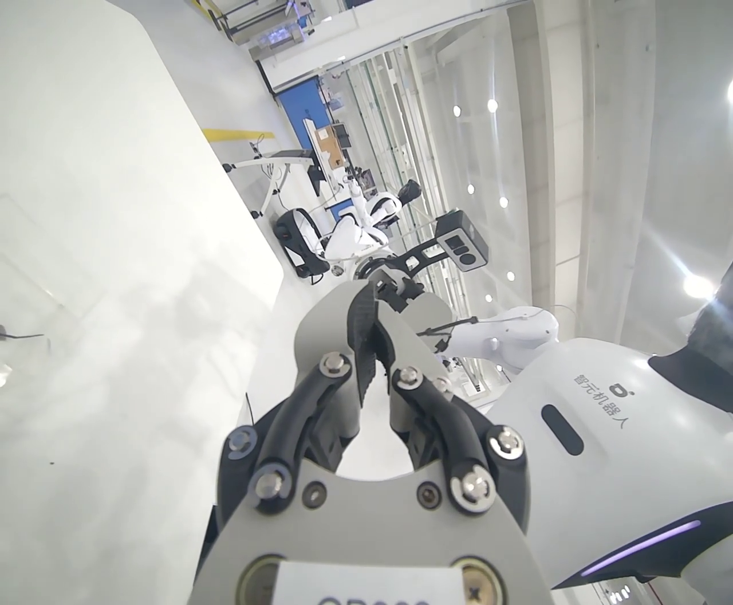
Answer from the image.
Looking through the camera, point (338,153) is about 245 cm away.
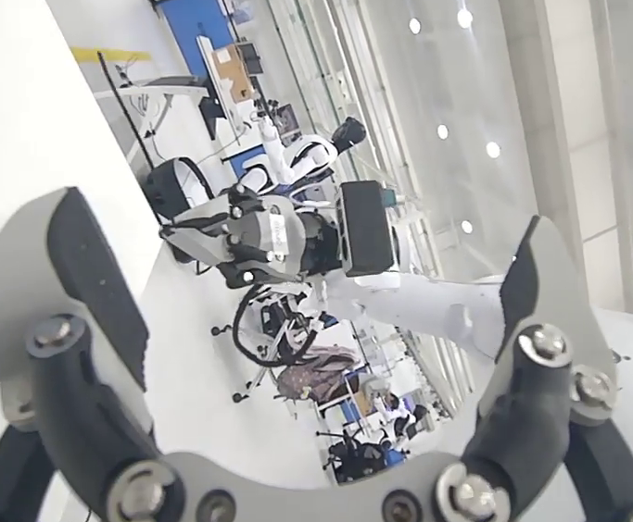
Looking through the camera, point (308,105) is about 616 cm away.
